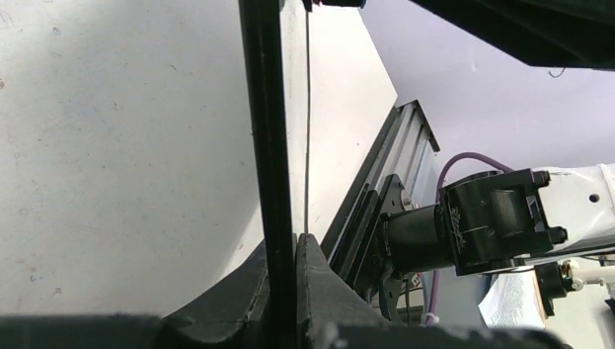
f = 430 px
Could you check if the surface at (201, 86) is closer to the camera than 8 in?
no
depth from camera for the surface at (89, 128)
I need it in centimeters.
20.5 cm
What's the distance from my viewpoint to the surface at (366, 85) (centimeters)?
52.7 cm
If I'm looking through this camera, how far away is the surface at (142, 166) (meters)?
0.223 m
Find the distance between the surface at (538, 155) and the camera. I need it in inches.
25.1 in
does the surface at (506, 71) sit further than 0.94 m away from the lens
no
